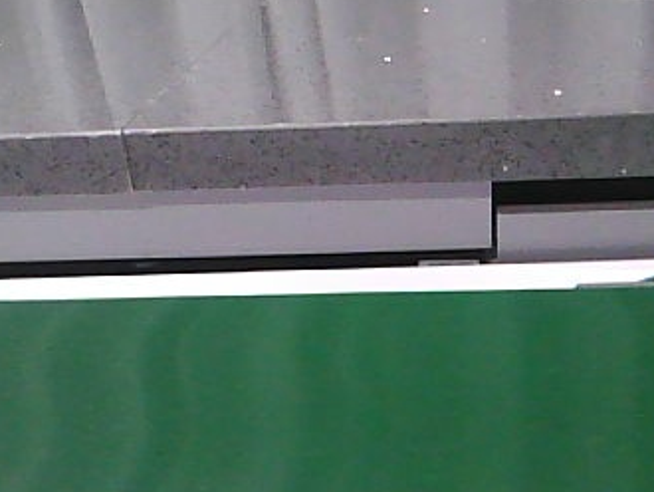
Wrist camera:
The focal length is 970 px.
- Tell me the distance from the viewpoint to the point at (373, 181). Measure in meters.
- 0.59 meters
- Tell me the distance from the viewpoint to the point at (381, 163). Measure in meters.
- 0.58 meters
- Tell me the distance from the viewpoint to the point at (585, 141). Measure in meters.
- 0.57 meters
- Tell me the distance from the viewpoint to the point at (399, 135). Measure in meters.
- 0.58 meters
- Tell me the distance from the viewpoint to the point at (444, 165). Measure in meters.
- 0.58 meters
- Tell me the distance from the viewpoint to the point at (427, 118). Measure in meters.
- 0.58 meters
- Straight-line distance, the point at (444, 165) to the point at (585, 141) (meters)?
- 0.08 meters
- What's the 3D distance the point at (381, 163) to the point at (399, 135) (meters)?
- 0.02 meters
